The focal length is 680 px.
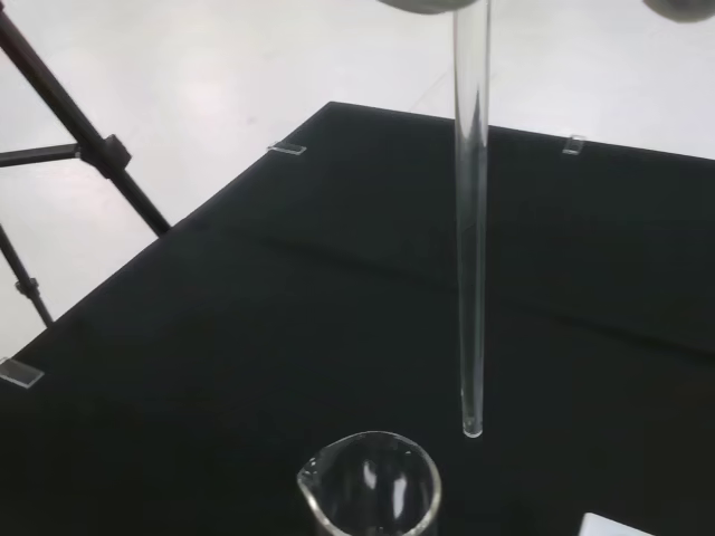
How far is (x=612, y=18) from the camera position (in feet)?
10.84

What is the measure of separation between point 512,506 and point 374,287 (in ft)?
0.80

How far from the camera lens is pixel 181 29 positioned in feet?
11.23

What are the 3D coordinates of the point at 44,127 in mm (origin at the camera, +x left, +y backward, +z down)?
(1080, -2352, -483)

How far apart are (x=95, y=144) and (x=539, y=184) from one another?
1.543 feet

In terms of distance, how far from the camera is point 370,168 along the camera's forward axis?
2.656 feet

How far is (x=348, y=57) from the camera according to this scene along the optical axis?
306.7 cm

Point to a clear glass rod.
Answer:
[472, 235]

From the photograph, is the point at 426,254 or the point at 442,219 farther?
the point at 442,219

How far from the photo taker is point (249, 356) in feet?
1.84

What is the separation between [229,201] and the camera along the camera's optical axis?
0.76 m

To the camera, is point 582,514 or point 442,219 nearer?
point 582,514

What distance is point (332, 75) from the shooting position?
2.93 m

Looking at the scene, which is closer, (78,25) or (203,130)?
(203,130)

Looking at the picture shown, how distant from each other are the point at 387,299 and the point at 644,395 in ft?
0.73

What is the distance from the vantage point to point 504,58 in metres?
2.98

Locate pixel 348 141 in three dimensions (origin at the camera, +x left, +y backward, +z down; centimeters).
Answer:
(1.6, -86.8, -16.3)

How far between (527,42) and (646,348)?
111.46 inches
